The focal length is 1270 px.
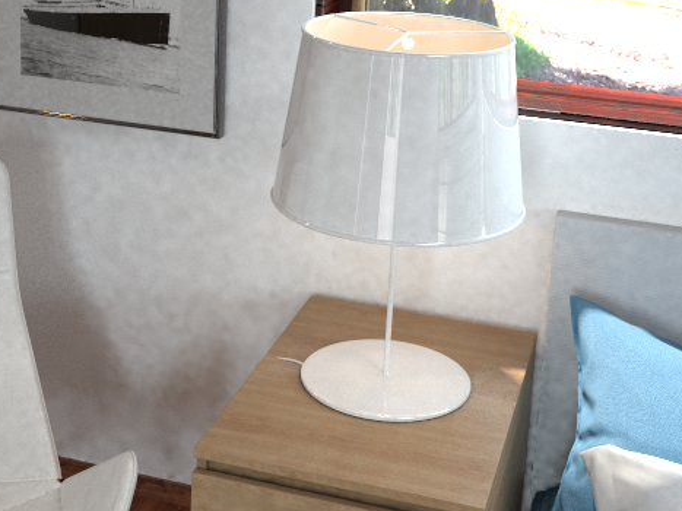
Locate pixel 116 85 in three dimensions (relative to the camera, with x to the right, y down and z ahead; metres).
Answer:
(-0.44, -0.33, 2.44)

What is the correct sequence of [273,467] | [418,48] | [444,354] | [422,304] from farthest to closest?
[422,304]
[444,354]
[418,48]
[273,467]

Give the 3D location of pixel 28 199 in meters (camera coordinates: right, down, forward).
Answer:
(-0.64, -0.11, 2.61)

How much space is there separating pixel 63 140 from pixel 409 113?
0.97 m

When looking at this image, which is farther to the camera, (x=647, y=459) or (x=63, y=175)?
(x=63, y=175)

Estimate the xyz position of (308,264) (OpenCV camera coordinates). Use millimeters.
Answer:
(-63, 16, 2489)

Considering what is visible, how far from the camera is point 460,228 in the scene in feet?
6.19

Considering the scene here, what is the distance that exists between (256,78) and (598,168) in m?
0.65

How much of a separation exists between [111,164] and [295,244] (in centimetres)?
40

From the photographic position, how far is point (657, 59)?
232cm

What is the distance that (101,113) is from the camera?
8.09 feet

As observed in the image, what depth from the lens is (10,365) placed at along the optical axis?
7.40ft

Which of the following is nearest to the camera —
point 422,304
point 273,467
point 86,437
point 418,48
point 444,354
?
point 273,467

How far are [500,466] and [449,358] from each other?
299 millimetres

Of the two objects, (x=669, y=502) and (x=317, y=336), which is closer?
(x=669, y=502)

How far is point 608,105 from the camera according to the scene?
234 cm

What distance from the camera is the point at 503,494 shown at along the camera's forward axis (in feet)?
6.86

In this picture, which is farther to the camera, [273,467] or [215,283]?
[215,283]

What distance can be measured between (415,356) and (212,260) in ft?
1.69

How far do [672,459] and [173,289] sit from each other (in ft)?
3.37

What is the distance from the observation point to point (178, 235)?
2.54 m

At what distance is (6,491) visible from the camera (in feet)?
7.21

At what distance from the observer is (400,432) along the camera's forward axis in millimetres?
2014
